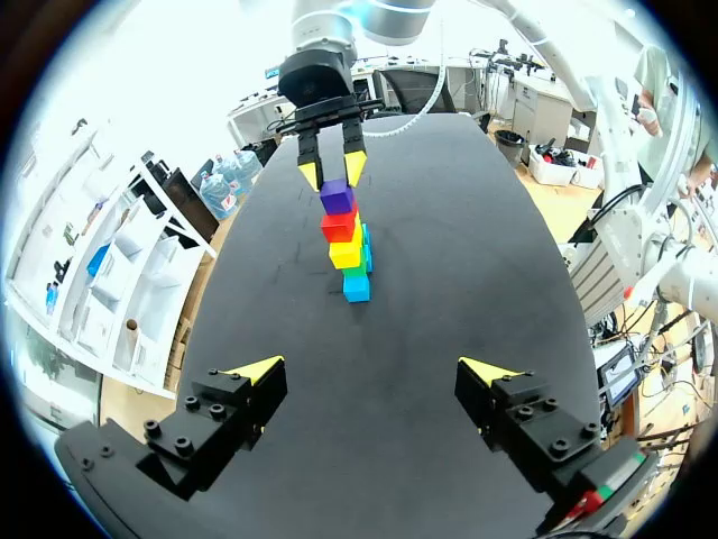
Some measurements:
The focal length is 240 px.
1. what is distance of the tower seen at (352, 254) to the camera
271 millimetres
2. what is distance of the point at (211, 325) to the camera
354 millimetres
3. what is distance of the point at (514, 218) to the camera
368 millimetres
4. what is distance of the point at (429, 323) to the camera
298 millimetres
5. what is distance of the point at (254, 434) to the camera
62 millimetres
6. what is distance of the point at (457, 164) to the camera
479 millimetres
